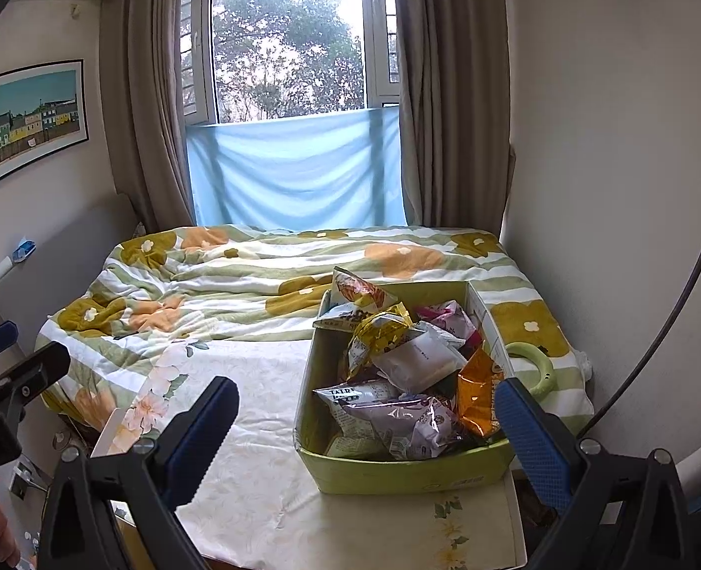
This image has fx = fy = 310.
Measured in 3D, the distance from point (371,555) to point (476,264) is 1032 millimetres.
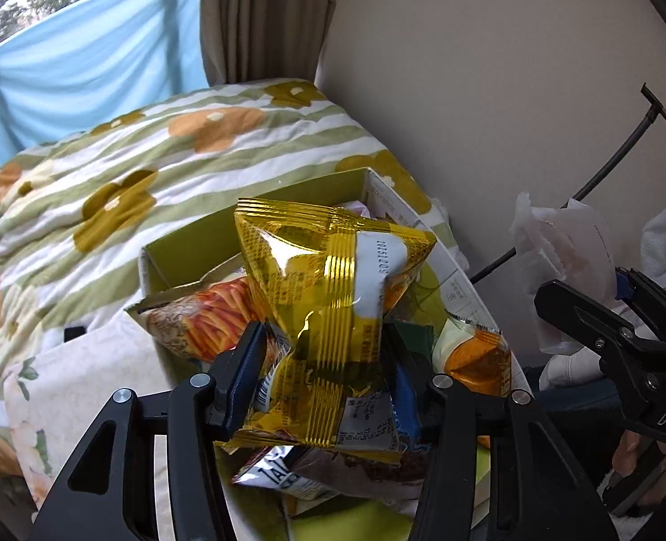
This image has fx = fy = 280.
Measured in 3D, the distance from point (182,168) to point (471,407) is 812 millimetres.
